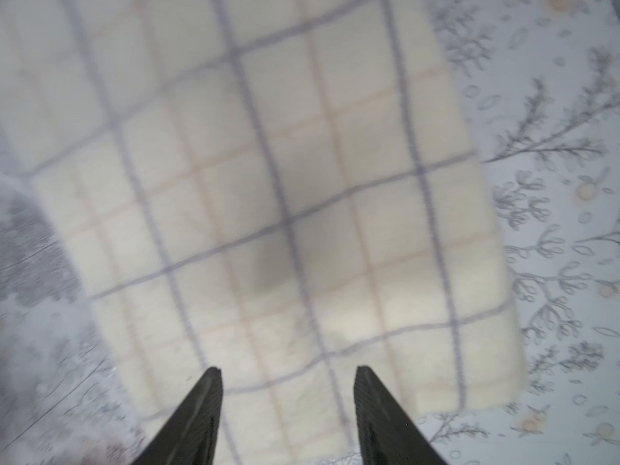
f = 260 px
Of pixel (x=569, y=52) and pixel (x=81, y=126), which one is farther from the camera?
=> Pixel (x=569, y=52).
How far away does pixel (x=93, y=165) sit from the point where this was shot?
=> 4.8 inches.
Work out how far pixel (x=562, y=435) is from pixel (x=53, y=278).
=> 14.3 inches.
From where this photo was taken, how far away is pixel (x=562, y=435)?
=> 6.9 inches.
Find the distance between pixel (x=53, y=278) and the camera.
=> 7.3 inches.
If you stretched a string from pixel (x=569, y=52) straight to pixel (x=488, y=21), how long would it be?
=> 1.7 inches.
Give the depth of pixel (x=488, y=21) relative to the camera.
=> 5.8 inches.
